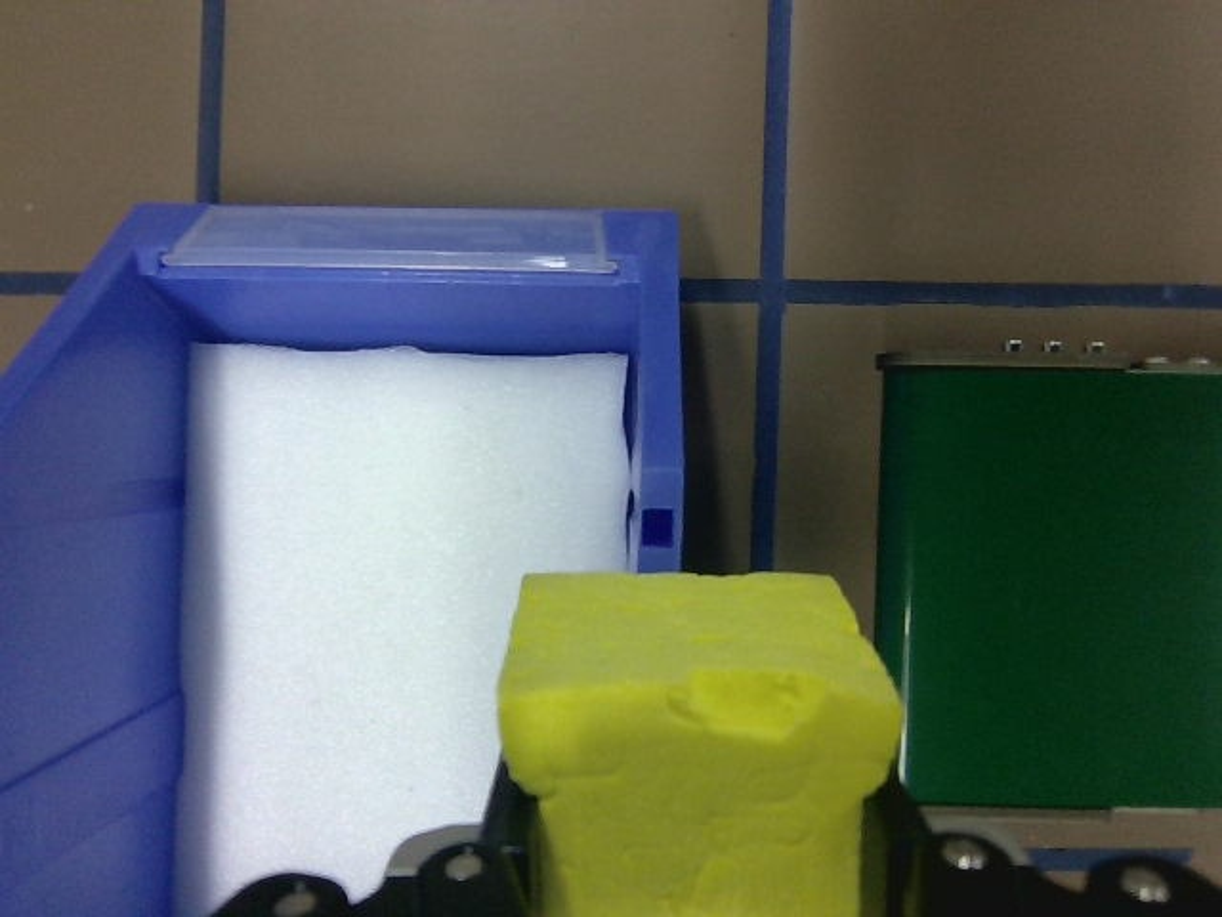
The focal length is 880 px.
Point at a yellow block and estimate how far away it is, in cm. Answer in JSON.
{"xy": [699, 734], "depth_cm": 12.9}
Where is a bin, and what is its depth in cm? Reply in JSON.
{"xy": [98, 574], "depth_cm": 29.2}
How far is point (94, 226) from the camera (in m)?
0.375
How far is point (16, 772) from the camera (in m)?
0.257
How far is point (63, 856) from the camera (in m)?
0.279
